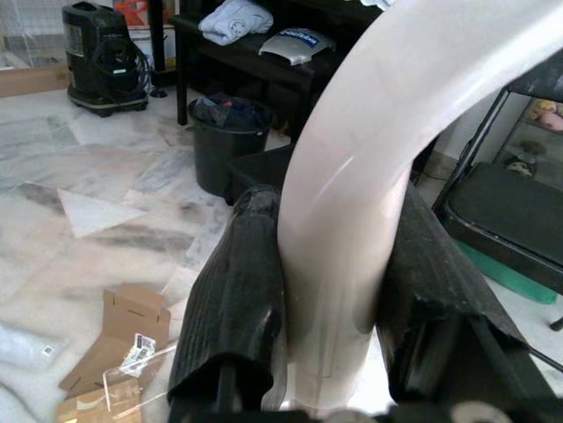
Give an estimate of the distance between pixel (x=166, y=210) and pixel (x=501, y=95). In centimetres, please.
92.5

Which object has the greater depth, pixel (x=275, y=264) or pixel (x=266, y=124)?
pixel (x=266, y=124)

i need the depth for pixel (x=16, y=189)
In centimetres, please.
106.3

Roughly how far is pixel (x=248, y=60) from pixel (x=63, y=210) in the actual scene? In centimetres, please.
70.7

Where along the depth axis is pixel (x=166, y=210), counting from the camera? In centimetres, please.
109.1

Give the range difference of pixel (x=63, y=210) relative to pixel (x=501, y=95). In centimetres, please.
24.4

Depth reading at pixel (x=248, y=60)? In centimetres, please.
111.9

